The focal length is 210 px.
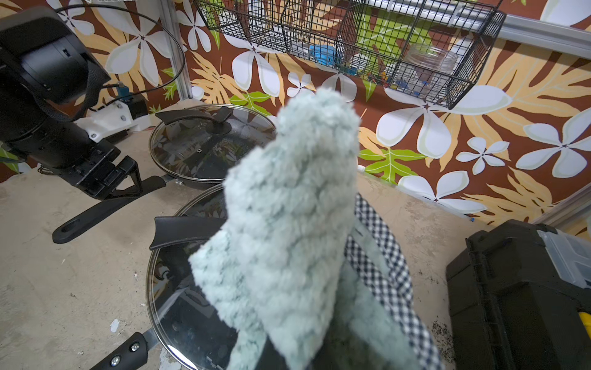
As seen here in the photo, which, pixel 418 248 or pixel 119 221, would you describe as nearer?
pixel 119 221

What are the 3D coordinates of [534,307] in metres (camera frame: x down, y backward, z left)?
(0.145, -0.261, -0.303)

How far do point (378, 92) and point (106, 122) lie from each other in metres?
0.563

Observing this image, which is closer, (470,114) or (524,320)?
(524,320)

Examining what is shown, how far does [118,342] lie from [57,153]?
0.265 meters

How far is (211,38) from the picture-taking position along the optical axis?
675mm

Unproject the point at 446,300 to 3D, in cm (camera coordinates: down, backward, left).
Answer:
(21.9, -41.8, -30.8)

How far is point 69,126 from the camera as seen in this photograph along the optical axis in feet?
0.826

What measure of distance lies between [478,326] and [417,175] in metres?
0.381

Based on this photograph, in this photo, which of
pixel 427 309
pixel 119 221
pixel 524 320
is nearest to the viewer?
pixel 524 320

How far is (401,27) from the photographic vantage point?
0.443m

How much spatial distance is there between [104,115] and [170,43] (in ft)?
1.921

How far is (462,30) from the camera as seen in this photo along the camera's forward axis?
1.309ft

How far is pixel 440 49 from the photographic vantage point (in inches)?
15.39

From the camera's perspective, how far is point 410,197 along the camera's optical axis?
60.6 cm

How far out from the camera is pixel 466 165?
541 mm

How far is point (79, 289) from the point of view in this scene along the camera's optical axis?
350 millimetres

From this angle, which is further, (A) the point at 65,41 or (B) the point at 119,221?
(B) the point at 119,221

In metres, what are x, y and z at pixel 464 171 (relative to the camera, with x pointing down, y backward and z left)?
(-0.031, -0.550, -0.454)

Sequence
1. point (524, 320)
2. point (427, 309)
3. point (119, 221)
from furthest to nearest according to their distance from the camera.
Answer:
point (119, 221) → point (427, 309) → point (524, 320)

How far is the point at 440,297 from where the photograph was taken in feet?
1.379

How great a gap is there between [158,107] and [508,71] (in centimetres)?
101.5

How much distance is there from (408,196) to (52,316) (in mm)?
783
